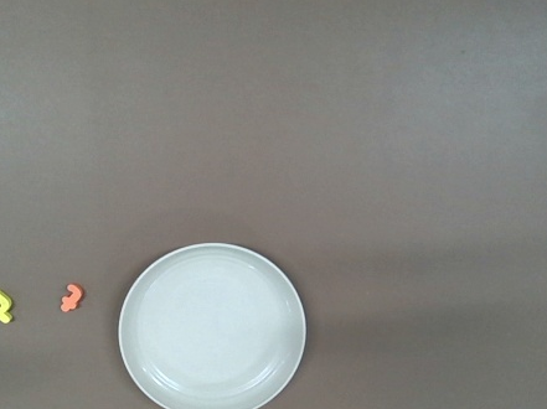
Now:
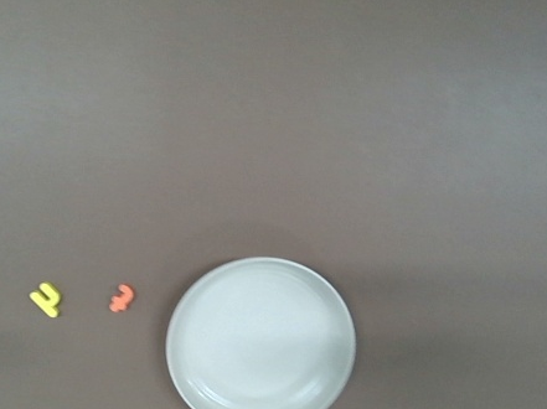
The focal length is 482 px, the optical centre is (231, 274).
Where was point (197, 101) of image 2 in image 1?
[121, 95]
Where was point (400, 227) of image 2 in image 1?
[339, 200]
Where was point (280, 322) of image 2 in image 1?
[231, 307]
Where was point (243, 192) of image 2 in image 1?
[178, 181]
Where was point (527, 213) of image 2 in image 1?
[467, 173]
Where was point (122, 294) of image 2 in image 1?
[71, 294]
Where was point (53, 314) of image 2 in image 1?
[7, 319]
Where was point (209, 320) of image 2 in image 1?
[159, 311]
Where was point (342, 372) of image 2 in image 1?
[297, 350]
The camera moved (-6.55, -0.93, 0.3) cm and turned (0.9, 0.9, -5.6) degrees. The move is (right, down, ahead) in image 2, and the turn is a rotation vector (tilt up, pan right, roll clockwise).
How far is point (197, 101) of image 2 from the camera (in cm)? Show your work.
In image 1: (121, 95)
Lens distortion: small
Without the rotation = (121, 95) rotated by (-0.9, -0.9, 5.6) degrees = (131, 93)
Disparity in x = 131 - 197 = -66 px
Pixels from centre = 131 - 231 = -100 px
Depth = (focal length * move right - pixels from centre * move ahead) / disparity = (482 * (-6.55) - (-100) * 0.3) / (-66) = (-3157.1 - (-30)) / (-66) = -3127.1 / (-66) = 47.4 cm
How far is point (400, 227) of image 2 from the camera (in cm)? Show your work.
In image 1: (339, 200)
Lens distortion: small
Without the rotation = (339, 200) rotated by (-0.9, -0.9, 5.6) degrees = (337, 218)
Disparity in x = 337 - 400 = -63 px
Pixels from centre = 337 - 231 = 106 px
Depth = (focal length * move right - pixels from centre * move ahead) / disparity = (482 * (-6.55) - 106 * 0.3) / (-63) = (-3157.1 - 31.8) / (-63) = -3188.9 / (-63) = 50.6 cm
